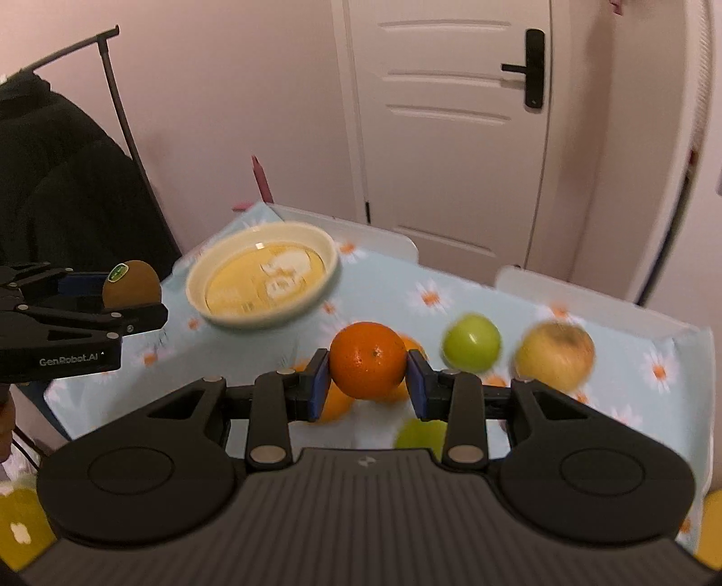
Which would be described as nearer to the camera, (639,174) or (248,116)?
(639,174)

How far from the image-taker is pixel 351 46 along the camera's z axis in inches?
44.20

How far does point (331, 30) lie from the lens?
1.08 metres

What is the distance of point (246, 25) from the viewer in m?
0.78

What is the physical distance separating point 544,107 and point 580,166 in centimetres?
23.5

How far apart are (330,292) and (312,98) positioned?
1.03 m

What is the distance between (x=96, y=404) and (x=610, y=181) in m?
1.06

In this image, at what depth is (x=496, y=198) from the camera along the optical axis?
120.2 centimetres

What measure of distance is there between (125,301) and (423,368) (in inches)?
7.75

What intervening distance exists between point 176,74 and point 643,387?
1.12m

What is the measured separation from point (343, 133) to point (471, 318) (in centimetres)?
128.1

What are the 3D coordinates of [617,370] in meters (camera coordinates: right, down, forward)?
(0.263, 0.097, 0.268)

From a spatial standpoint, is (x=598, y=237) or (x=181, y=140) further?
(x=181, y=140)

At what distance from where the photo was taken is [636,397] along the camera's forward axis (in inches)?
9.39

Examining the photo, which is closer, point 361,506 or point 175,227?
point 361,506

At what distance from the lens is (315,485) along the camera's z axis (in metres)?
0.05

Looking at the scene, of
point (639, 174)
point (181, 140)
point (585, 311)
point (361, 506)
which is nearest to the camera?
point (361, 506)

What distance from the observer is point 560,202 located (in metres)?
1.05

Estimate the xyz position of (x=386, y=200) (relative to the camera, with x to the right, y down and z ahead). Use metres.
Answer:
(0.096, -0.350, 1.513)

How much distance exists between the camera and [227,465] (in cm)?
5.1

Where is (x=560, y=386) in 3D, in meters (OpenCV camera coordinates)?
(0.160, 0.089, 0.231)

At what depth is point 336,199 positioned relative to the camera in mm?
1485

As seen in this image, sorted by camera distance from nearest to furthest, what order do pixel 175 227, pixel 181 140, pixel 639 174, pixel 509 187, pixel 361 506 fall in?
pixel 361 506 → pixel 639 174 → pixel 181 140 → pixel 175 227 → pixel 509 187
